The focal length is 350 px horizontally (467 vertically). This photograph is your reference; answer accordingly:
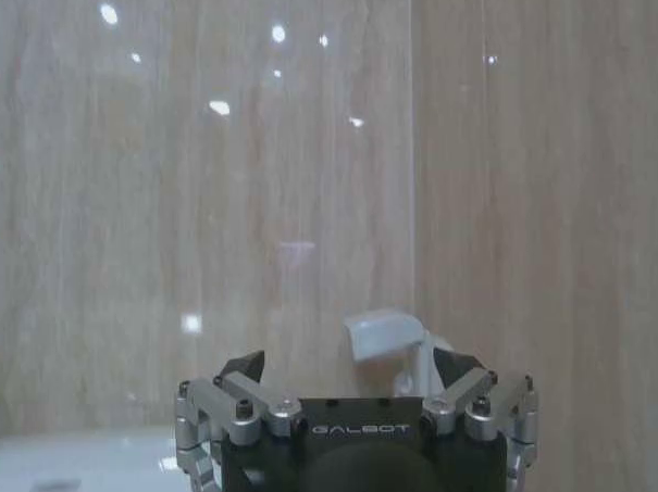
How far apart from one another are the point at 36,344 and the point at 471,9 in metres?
0.707

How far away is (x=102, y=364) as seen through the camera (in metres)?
0.515

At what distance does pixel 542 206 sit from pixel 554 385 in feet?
0.419

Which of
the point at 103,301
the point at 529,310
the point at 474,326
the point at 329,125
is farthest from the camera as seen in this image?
the point at 329,125

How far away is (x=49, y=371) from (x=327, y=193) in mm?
452

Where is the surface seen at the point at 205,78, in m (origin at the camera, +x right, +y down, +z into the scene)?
(-0.207, -0.210, 0.600)

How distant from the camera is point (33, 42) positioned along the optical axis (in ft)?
1.890

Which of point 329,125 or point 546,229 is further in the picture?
point 329,125

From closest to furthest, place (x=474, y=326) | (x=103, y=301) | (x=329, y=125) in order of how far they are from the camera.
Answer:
(x=474, y=326)
(x=103, y=301)
(x=329, y=125)

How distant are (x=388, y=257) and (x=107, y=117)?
48.4 centimetres

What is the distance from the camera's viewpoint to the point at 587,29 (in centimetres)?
29.1

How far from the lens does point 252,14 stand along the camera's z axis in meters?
0.627

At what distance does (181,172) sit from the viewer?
0.572m

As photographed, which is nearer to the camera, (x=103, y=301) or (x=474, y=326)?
(x=474, y=326)

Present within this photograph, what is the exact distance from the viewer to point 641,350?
0.786 ft

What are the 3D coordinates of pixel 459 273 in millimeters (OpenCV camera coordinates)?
(188, 30, 503)

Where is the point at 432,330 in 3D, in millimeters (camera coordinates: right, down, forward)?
(174, 108, 586)

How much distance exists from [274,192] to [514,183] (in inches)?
13.95

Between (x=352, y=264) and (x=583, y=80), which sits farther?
(x=352, y=264)

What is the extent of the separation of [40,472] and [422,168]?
59.1 cm

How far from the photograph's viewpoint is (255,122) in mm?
598

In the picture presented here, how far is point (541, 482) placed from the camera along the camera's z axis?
0.333 m

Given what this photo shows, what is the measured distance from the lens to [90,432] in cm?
50.8
